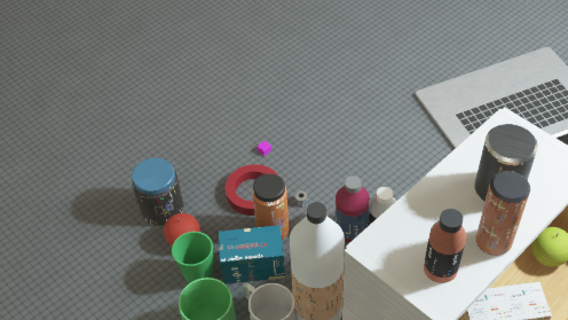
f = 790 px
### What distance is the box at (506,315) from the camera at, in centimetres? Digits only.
113

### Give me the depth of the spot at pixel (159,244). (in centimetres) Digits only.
154

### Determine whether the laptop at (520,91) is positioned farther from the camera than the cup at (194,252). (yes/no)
Yes.

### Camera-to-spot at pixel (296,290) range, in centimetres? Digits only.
133

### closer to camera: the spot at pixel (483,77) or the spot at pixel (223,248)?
spot at pixel (223,248)

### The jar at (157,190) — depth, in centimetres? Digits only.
149

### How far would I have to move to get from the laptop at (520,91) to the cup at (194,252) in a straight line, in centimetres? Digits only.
81

